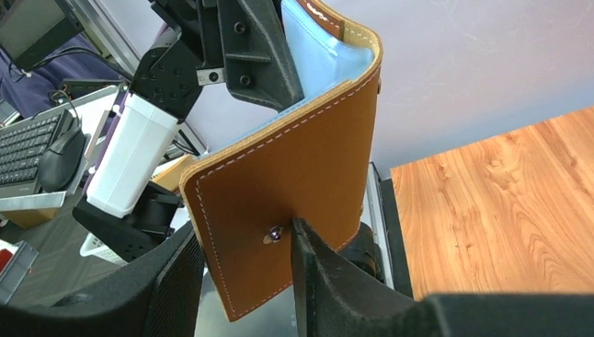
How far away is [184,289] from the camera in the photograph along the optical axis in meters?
0.104

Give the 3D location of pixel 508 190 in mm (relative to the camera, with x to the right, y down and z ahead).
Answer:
(315, 33, 615)

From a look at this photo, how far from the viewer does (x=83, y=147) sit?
21.15 inches

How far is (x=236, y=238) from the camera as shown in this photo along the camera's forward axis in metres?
0.131

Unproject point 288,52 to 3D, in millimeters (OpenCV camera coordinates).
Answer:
(-4, -52, 179)

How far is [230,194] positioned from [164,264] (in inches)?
1.24

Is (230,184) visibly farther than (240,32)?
No

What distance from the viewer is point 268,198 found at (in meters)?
0.129

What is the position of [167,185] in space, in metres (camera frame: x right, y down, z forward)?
(-0.295, 0.039, 0.879)

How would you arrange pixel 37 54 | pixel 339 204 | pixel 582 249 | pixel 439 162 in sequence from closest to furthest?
pixel 339 204
pixel 582 249
pixel 37 54
pixel 439 162

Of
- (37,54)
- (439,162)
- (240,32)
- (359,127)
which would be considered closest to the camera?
(359,127)

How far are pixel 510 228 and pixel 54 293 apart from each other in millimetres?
2898

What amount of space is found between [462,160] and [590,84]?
228 millimetres

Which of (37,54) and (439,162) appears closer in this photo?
(37,54)

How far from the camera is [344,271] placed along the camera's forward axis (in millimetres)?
93

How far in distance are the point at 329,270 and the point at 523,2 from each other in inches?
26.18

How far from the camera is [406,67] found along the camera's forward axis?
2.225 feet

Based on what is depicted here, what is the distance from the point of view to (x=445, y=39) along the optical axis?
647mm

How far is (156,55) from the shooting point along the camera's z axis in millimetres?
313

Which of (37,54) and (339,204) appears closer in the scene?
(339,204)

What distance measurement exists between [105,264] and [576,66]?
2.691 meters

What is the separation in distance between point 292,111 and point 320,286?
5.4 cm

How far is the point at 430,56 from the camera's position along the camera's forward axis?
2.180ft
